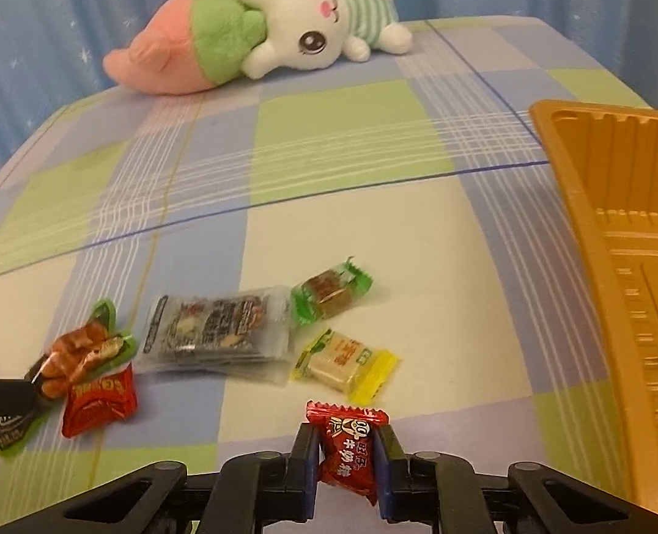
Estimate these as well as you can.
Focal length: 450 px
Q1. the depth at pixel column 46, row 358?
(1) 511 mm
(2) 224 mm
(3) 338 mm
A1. 2

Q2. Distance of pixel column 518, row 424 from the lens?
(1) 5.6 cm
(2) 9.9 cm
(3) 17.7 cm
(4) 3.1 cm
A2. 3

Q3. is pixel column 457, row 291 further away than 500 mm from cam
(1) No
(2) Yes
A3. 1

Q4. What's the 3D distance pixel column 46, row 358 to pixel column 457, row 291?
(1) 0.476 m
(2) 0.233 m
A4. 2

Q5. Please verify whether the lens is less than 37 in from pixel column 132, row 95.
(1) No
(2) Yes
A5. 2

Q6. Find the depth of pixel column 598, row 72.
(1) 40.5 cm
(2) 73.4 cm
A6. 1

